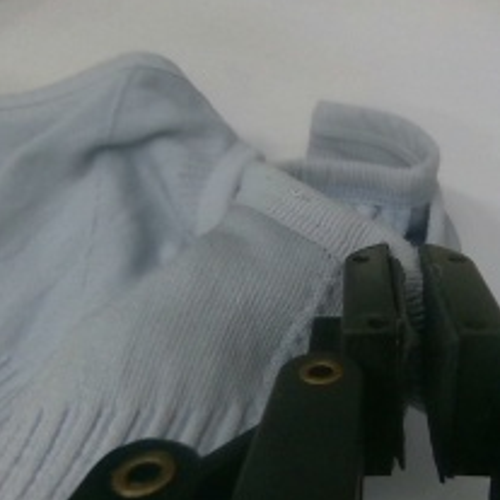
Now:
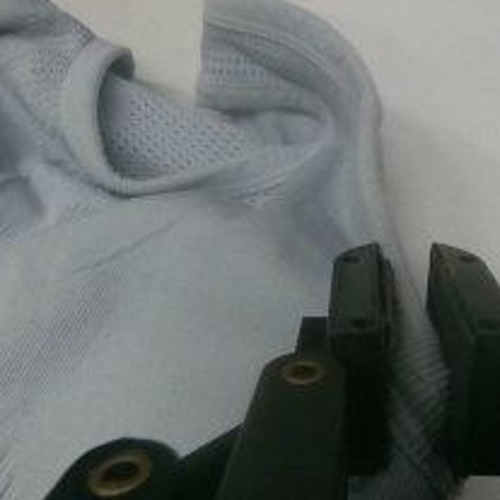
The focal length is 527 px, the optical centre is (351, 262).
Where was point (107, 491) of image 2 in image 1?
on the gripper
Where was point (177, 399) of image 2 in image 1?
hidden
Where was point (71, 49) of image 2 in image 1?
[214, 153]
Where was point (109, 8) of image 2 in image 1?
[226, 93]
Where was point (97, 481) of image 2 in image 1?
on the gripper
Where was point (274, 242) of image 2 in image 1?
hidden
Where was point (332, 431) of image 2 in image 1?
on the gripper
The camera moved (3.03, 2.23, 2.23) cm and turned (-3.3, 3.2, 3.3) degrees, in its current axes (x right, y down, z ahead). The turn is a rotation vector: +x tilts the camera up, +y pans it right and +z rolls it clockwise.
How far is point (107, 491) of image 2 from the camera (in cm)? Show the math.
In image 1: it moves with the camera, so can't triangulate
Estimated depth ≈ 5.4 cm
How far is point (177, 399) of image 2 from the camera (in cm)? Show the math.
In image 1: hidden, so can't triangulate
Estimated depth ≈ 11.6 cm
